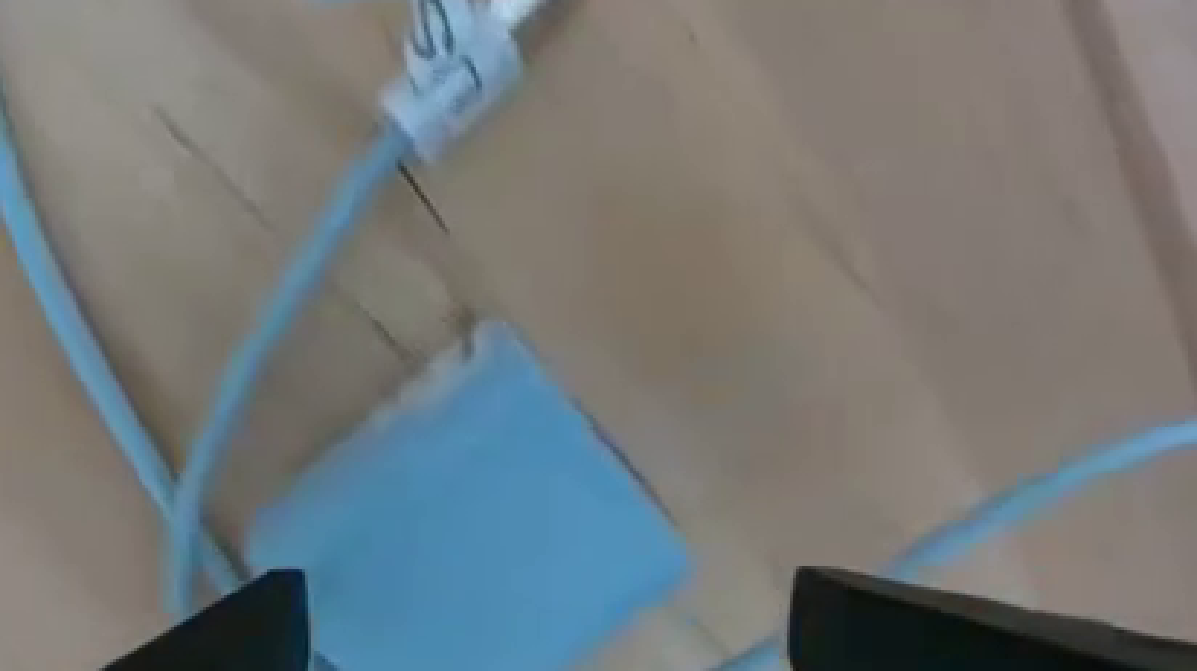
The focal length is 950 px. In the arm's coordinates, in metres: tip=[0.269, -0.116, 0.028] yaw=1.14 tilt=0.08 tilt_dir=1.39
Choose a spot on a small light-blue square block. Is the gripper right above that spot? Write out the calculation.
Small light-blue square block: at (469, 544)
Where the gripper would land: (521, 510)
Offset right in the image ~ -0.008 m
Offset up in the image ~ -0.005 m
Image right, in the arm's axes = (cos(yaw), sin(yaw)) = (cos(1.14), sin(1.14)) = (0.418, 0.909)
Image up, in the arm's axes = (-sin(yaw), cos(yaw)) = (-0.909, 0.418)
Move = offset right * image right + offset up * image up = -0.008 * (0.418, 0.909) + (-0.005) * (-0.909, 0.418) = (0.001, -0.009) m
New position = tip + move = (0.269, -0.116) + (0.001, -0.009) = (0.270, -0.125) m
Length of the move = sqrt(0.001**2 + (-0.009)**2) = 0.009 m
Lined up (within 0.02 m)? 0.009 < 0.02, so yes
